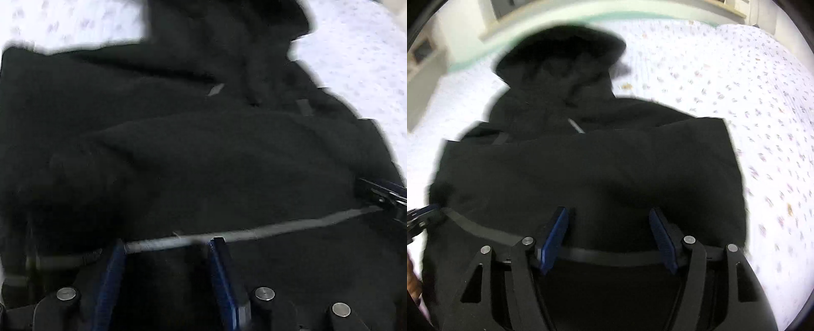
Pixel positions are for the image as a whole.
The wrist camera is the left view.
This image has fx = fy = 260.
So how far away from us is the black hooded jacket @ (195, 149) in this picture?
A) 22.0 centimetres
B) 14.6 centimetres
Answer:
B)
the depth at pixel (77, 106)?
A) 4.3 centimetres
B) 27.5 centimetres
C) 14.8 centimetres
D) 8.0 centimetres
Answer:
C)
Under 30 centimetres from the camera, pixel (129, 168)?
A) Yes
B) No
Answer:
A)
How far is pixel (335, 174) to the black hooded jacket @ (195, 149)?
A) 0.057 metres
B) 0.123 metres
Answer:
B)
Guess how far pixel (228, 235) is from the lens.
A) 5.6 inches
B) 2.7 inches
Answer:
A)
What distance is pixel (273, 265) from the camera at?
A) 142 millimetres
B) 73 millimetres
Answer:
A)
